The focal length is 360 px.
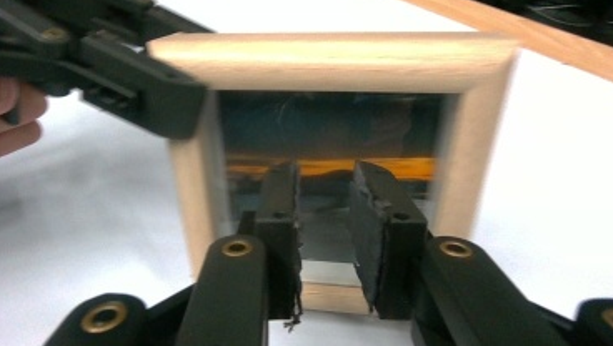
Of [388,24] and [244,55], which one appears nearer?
[244,55]

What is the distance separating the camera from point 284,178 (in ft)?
0.296

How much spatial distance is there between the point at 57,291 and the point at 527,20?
491 mm

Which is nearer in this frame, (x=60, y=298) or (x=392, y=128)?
(x=392, y=128)

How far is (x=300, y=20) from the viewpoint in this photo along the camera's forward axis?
14.95 inches

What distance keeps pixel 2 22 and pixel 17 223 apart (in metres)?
0.166

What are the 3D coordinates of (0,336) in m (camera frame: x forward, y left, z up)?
(0.171, 0.152, -0.082)

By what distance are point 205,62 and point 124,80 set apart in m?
0.026

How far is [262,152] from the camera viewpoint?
0.143m

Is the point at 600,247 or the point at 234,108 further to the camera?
the point at 600,247

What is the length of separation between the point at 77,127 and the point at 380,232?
0.284m

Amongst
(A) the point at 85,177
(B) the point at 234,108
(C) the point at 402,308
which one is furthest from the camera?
(A) the point at 85,177

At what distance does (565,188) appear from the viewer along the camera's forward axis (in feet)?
0.740

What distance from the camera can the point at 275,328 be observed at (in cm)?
17.4

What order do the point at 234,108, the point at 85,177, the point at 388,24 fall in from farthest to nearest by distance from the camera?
the point at 388,24 → the point at 85,177 → the point at 234,108

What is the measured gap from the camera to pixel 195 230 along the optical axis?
0.489 ft

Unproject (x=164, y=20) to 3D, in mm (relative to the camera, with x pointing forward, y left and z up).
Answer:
(142, 57, 61)

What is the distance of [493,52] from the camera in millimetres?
113

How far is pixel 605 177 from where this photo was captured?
0.232 meters

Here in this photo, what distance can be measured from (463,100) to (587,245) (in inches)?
5.62

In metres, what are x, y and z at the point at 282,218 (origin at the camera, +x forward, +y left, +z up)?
(0.074, 0.005, -0.009)

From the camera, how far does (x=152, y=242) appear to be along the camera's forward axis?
0.206 metres

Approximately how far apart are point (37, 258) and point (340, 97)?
197mm
